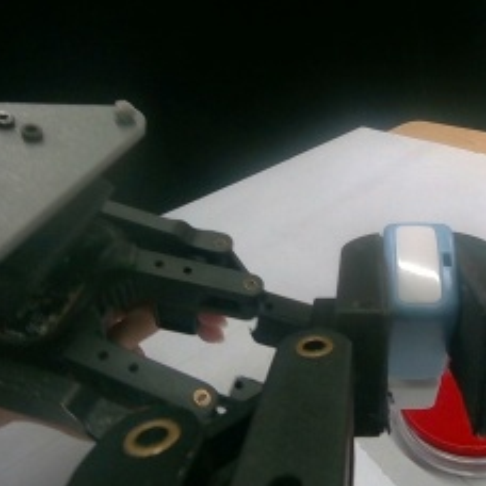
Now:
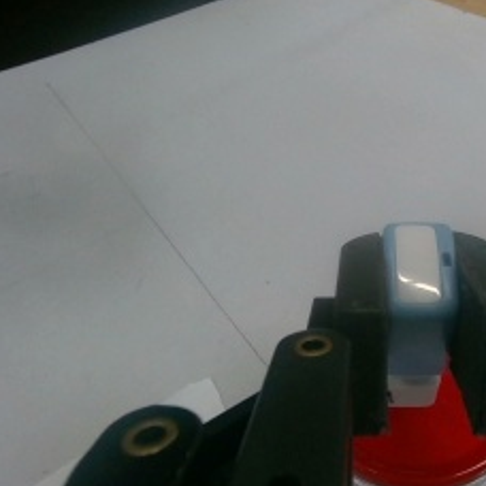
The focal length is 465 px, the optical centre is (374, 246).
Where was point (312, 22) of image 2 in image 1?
[362, 169]
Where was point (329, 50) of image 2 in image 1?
[378, 188]
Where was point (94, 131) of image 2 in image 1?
hidden
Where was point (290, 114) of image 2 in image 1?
[357, 236]
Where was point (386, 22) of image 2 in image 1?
[419, 165]
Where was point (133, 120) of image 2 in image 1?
[242, 249]
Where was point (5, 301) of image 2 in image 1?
hidden
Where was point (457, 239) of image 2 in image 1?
on the gripper
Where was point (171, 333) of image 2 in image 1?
hidden
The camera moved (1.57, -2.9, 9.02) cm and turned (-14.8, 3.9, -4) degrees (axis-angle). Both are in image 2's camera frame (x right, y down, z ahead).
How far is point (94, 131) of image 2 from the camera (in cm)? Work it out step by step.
Match in image 1: hidden, so can't triangulate
Estimated depth ≈ 29.2 cm
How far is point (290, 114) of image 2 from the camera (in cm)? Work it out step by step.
Match in image 1: (357, 236)
Lens distortion: small
With the camera's turn undone = (357, 236) rotated by (14.8, -3.9, 4) degrees = (329, 110)
Disparity in x = 329 − 290 = 39 px
Pixels from centre = 329 − 374 = -45 px
Depth = (focal length × move right − pixels from centre × move ahead) / disparity = (465 × 1.57 − (-45) × 9.02) / 39 = (730.05 − (-405.9)) / 39 = 1135.95 / 39 = 29.1 cm
